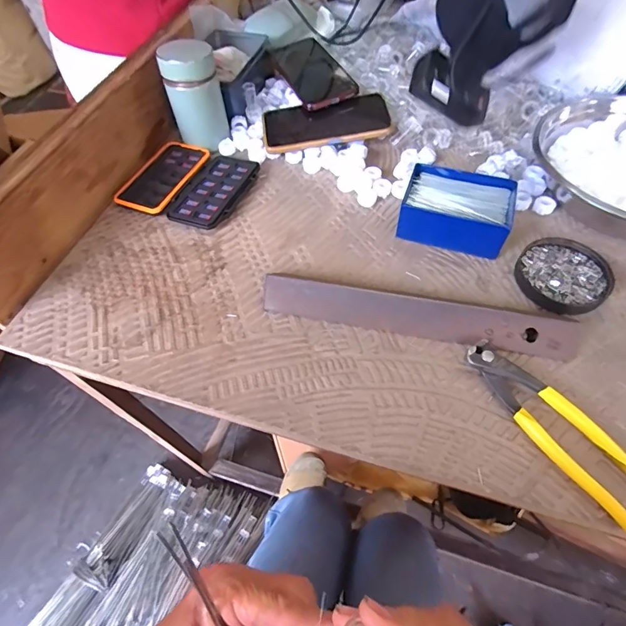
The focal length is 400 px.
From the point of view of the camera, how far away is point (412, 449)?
0.323 meters

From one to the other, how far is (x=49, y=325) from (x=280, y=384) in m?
0.247

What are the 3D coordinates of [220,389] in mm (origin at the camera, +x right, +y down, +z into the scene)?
(-83, 68, 360)

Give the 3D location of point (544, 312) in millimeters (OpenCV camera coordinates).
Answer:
(223, -1, 389)

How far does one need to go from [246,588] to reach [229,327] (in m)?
0.235

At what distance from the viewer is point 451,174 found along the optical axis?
1.478 ft

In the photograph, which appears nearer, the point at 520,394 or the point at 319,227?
the point at 520,394

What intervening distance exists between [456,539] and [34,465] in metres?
1.101

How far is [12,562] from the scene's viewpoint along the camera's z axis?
3.265ft

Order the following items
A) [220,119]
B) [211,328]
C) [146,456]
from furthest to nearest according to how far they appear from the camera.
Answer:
[146,456], [220,119], [211,328]

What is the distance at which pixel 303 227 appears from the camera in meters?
0.472

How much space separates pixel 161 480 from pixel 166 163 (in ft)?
2.383

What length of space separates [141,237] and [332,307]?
24.9 centimetres

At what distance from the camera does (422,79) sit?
425 mm

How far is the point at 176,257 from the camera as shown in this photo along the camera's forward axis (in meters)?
0.451

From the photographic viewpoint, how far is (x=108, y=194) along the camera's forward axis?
0.507m

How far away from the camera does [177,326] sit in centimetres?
40.0

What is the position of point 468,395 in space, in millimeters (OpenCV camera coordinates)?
(134, 71, 347)

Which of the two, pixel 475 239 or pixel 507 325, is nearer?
pixel 507 325

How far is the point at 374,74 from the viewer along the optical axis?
0.593 metres

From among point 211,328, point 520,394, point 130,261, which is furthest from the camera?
point 130,261

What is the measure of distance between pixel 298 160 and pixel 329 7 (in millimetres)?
411

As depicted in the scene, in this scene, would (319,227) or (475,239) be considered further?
(319,227)
